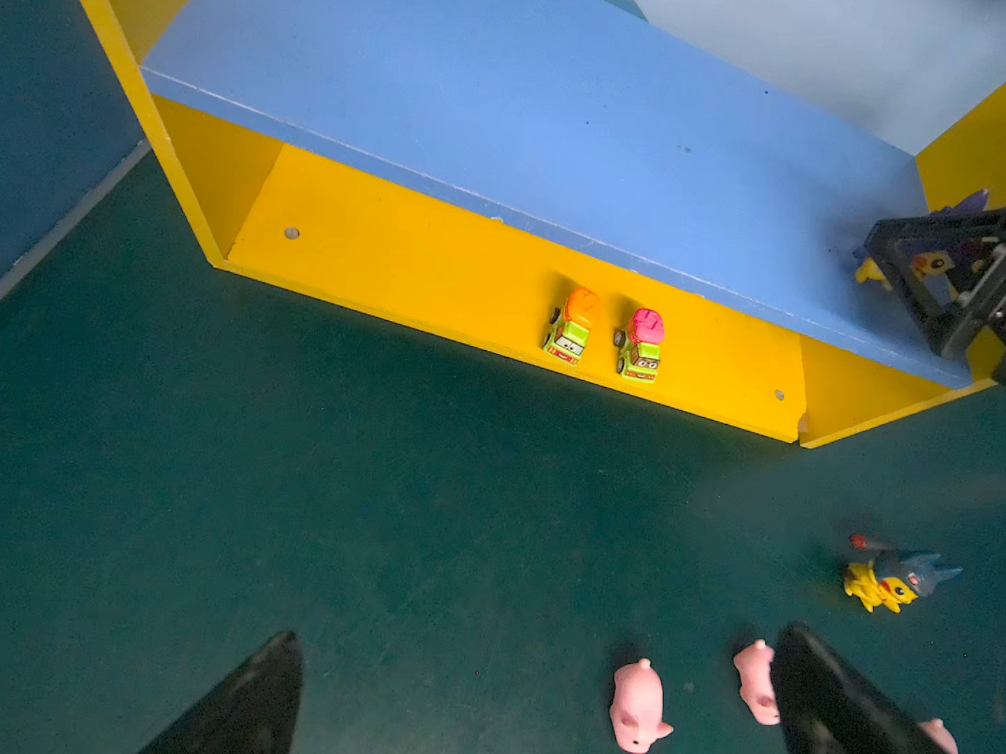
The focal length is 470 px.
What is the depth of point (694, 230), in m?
0.275
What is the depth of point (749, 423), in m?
0.402
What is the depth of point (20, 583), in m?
0.237
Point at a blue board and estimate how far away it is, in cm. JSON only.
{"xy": [372, 39], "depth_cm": 24.9}
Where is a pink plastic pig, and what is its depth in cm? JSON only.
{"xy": [637, 706], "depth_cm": 28.5}
